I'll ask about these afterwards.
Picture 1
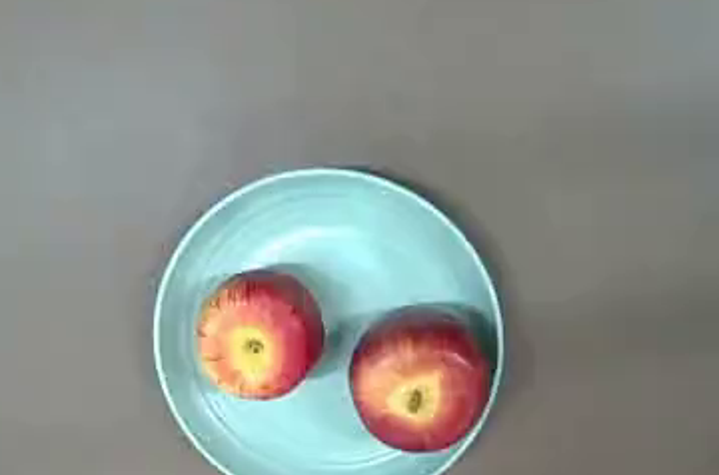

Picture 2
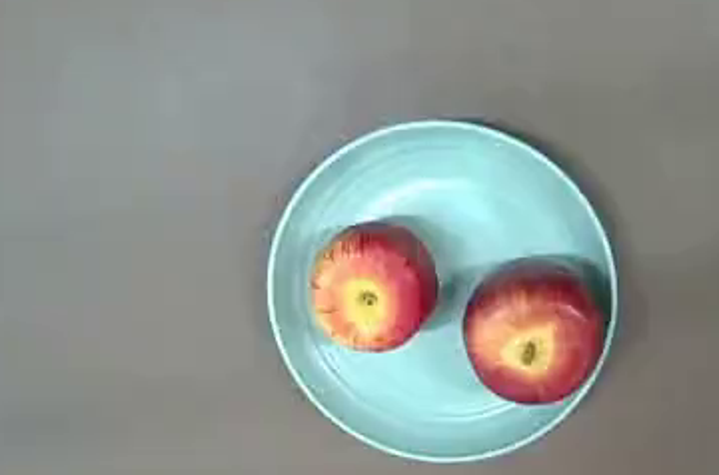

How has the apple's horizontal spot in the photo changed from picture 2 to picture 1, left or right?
left

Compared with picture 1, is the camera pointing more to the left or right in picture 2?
left

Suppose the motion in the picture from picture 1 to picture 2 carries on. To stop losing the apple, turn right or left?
right

